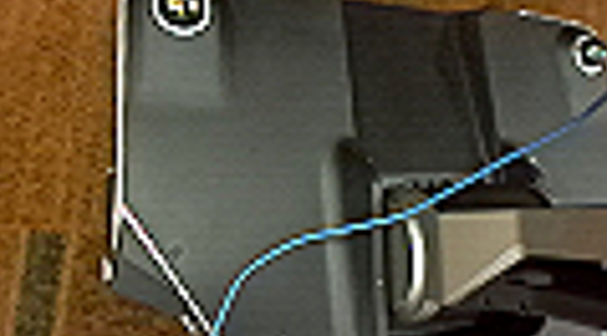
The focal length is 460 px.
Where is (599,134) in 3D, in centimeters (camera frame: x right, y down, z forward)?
(40.7, -4.6, 60.2)

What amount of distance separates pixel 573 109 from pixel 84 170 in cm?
68.6

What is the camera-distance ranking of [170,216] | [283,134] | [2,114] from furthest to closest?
[2,114], [283,134], [170,216]

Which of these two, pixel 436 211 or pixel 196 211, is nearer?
pixel 436 211

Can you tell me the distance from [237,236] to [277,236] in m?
0.037

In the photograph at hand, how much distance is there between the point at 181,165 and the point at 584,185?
50.4cm

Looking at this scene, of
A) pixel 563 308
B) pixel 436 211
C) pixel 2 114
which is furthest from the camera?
pixel 2 114

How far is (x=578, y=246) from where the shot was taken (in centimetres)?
26.6

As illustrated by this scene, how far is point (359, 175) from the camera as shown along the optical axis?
0.450m

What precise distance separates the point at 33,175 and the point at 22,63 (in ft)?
0.521

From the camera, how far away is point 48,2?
70.1 cm

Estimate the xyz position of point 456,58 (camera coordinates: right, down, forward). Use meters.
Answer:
(0.203, -0.146, 0.596)

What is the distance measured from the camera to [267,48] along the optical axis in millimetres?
485

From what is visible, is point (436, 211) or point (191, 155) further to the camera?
point (191, 155)

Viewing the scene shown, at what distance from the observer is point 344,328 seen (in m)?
0.425

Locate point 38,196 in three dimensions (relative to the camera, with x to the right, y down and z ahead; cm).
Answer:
(-36.2, 3.8, 67.4)

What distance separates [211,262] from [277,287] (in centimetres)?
6.3

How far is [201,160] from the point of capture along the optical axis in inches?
17.33

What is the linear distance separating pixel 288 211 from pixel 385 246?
0.319 feet

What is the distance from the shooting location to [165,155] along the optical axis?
43.4 centimetres

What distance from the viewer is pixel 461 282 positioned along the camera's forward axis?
0.350m

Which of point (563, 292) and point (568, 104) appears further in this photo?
point (568, 104)

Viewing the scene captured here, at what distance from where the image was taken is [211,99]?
1.501 feet
